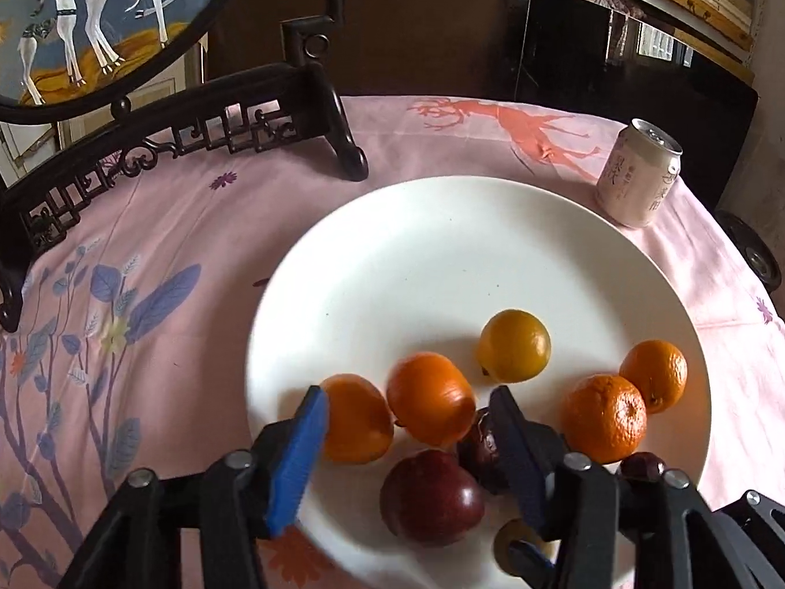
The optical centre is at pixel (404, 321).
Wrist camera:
Identify the mandarin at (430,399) and give its position relative to the camera as x, y, z in m, using the axes x right, y down, z forward.

(0.008, 0.034, 0.118)

